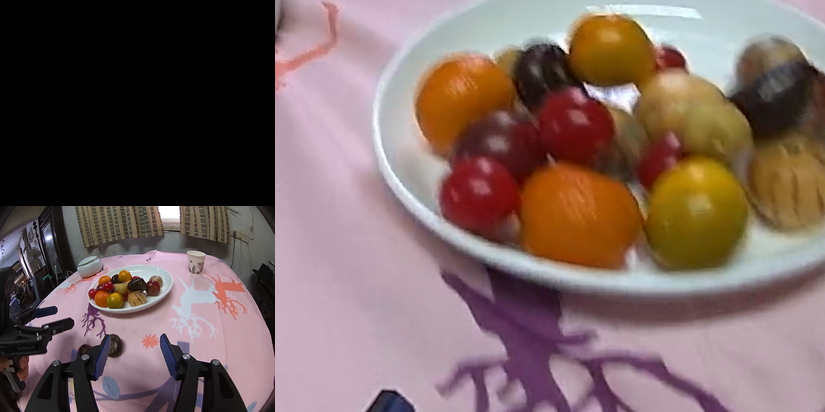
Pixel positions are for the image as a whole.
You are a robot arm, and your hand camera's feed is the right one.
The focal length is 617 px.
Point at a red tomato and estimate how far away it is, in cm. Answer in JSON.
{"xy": [480, 194], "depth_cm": 21.1}
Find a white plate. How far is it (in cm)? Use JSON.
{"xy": [723, 287], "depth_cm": 19.9}
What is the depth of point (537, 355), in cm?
21.4
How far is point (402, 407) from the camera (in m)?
0.107
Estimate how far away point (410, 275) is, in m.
0.234
